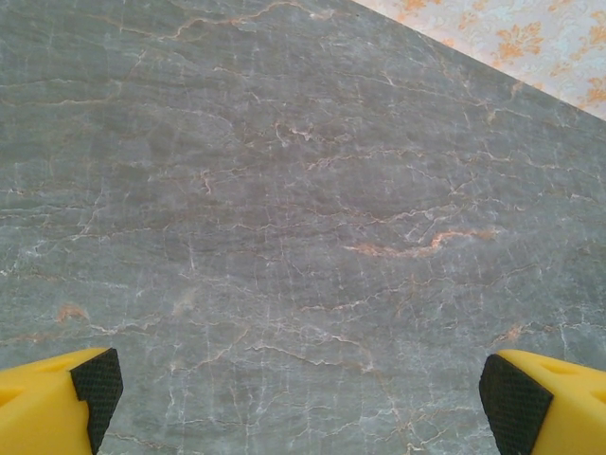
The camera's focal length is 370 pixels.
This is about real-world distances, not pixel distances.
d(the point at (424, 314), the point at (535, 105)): 346 mm
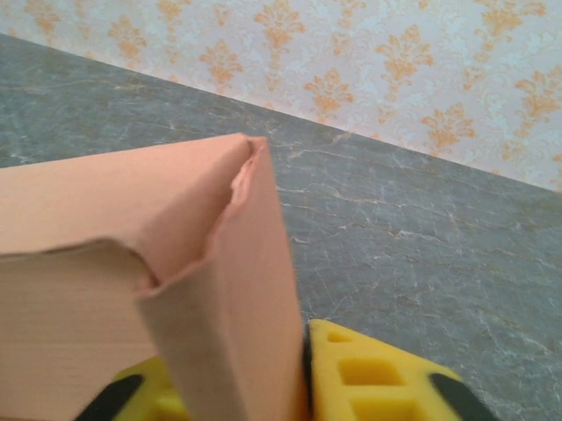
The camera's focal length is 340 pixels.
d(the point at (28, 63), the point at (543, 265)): 624 mm
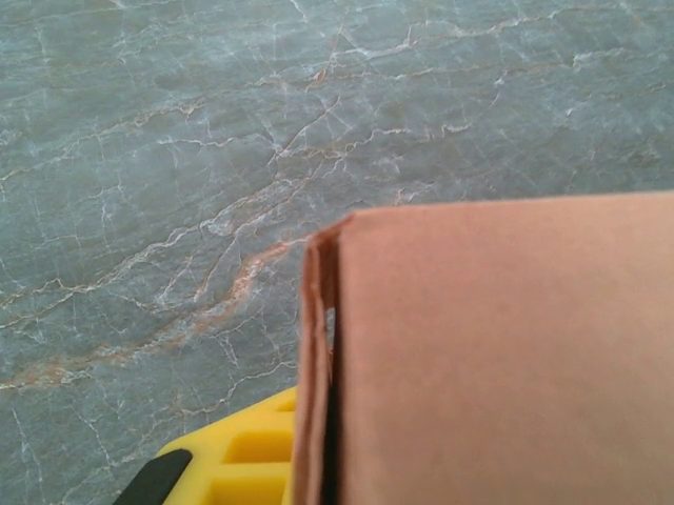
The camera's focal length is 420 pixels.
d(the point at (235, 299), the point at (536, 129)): 166 mm
